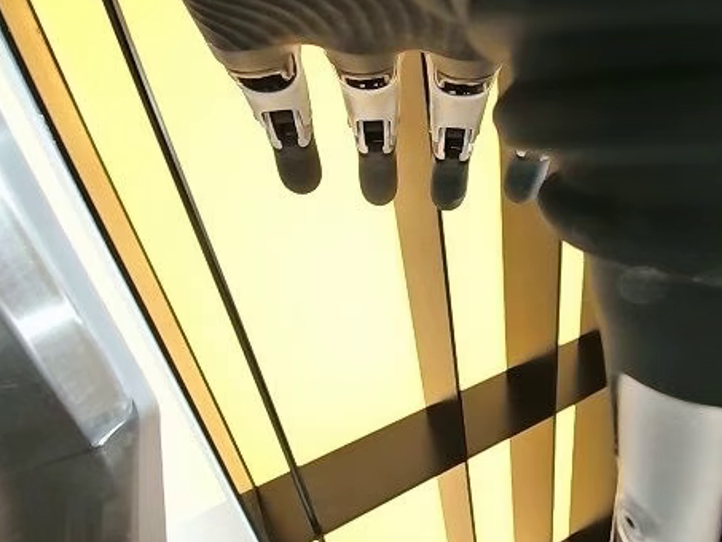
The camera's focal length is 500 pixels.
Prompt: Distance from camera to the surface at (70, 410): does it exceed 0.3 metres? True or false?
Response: True.

